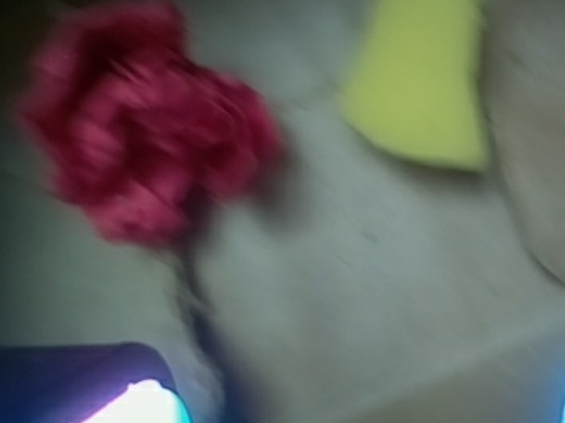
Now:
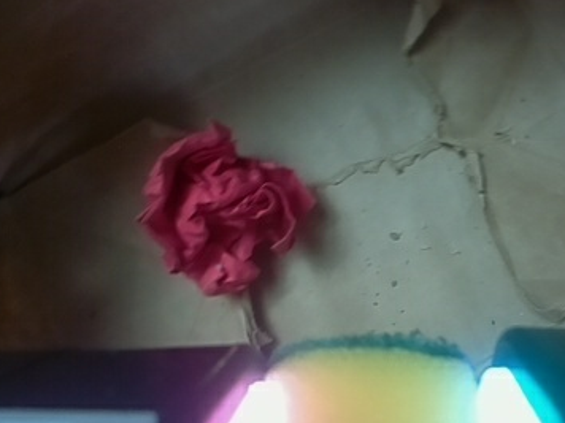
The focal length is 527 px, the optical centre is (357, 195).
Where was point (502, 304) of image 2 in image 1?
[506, 268]
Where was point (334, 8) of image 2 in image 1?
out of view
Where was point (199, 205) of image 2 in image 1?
[115, 102]
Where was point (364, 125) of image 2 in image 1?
[344, 34]
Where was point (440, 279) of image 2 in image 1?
[433, 236]
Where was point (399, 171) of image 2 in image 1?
hidden
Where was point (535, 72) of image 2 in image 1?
out of view
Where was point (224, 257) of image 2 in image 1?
[148, 187]
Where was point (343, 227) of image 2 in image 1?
[310, 163]
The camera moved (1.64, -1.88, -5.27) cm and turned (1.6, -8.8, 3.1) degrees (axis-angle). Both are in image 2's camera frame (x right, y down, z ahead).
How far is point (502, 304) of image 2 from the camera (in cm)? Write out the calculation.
Same point in image 1: (506, 268)
Lens distortion: small
With the camera's turn undone = (506, 268) rotated by (-1.6, 8.8, -3.1) degrees = (603, 277)
Shift in x = 603 - 502 = 101 px
Pixels from centre = 603 - 357 = 246 px
Depth = (focal length · move right - pixels from centre · move ahead) / shift = (527 · 1.64 - 246 · (-5.27)) / 101 = (864.28 - (-1296.42)) / 101 = 2160.7 / 101 = 21.4 cm
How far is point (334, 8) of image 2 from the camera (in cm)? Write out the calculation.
Same point in image 1: out of view, so can't triangulate
Depth by eye ≈ 22.8 cm
